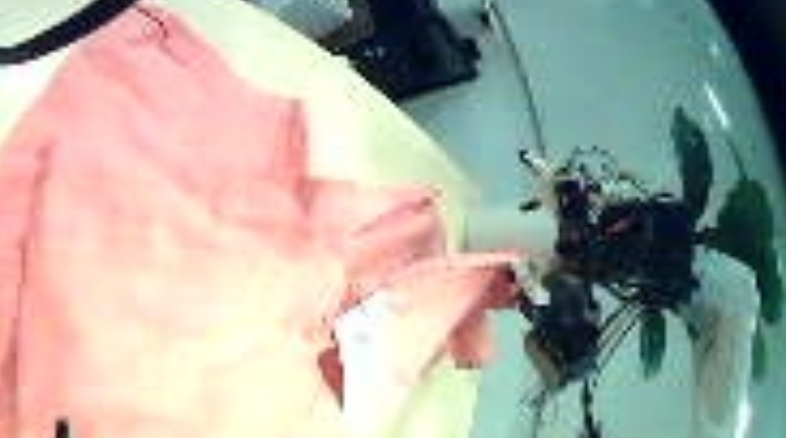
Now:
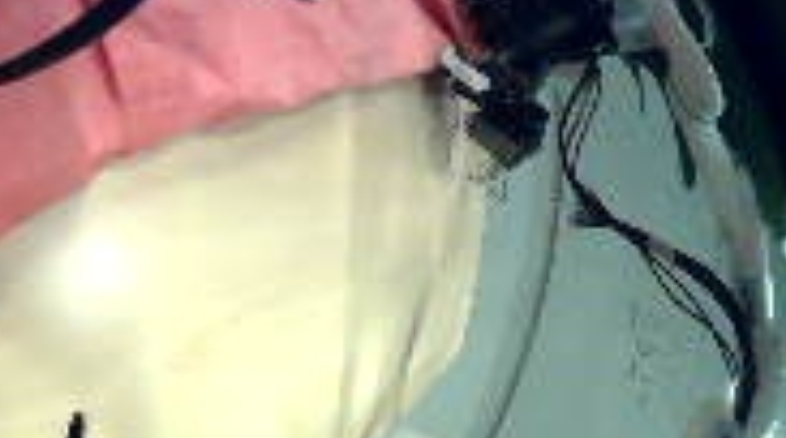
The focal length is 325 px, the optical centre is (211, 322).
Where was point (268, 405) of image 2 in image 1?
out of view
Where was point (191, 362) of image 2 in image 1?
out of view
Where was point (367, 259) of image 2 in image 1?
out of view
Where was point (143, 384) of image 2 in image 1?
out of view
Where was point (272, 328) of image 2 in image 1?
out of view
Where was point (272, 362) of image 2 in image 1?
out of view
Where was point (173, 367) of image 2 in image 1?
out of view
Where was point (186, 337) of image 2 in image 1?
out of view
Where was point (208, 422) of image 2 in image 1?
out of view
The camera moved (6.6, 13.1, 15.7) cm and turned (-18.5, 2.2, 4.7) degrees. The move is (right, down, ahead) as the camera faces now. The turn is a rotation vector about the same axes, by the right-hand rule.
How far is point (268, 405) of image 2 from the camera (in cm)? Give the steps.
Same point in image 1: out of view, so can't triangulate
Depth ≈ 22.2 cm
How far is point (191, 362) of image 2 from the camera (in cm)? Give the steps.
Same point in image 1: out of view, so can't triangulate
Depth ≈ 16.9 cm
